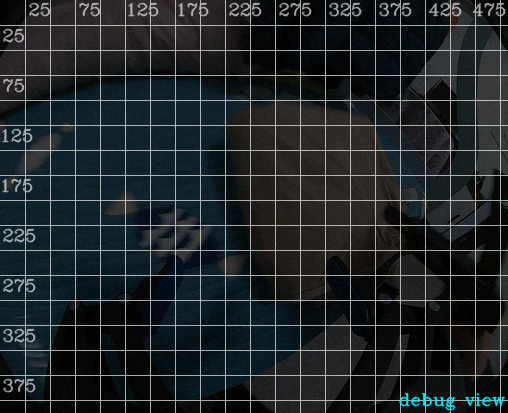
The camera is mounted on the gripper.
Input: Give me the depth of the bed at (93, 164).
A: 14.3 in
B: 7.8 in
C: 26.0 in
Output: B: 7.8 in
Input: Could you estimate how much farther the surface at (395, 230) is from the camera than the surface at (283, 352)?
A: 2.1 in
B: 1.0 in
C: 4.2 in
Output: A: 2.1 in
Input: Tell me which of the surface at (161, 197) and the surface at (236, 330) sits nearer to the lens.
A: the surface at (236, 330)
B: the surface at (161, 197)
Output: A: the surface at (236, 330)
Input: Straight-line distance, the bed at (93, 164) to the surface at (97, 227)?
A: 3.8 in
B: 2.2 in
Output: A: 3.8 in
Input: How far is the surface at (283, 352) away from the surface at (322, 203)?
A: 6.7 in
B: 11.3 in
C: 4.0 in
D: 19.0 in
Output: A: 6.7 in
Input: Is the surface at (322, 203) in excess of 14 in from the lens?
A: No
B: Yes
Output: A: No
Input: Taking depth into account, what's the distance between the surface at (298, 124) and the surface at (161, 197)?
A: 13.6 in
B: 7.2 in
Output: B: 7.2 in
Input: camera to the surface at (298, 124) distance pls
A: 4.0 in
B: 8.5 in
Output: B: 8.5 in
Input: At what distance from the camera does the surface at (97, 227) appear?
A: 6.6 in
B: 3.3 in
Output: A: 6.6 in
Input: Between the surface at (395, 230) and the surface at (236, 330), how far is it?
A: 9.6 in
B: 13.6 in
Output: A: 9.6 in
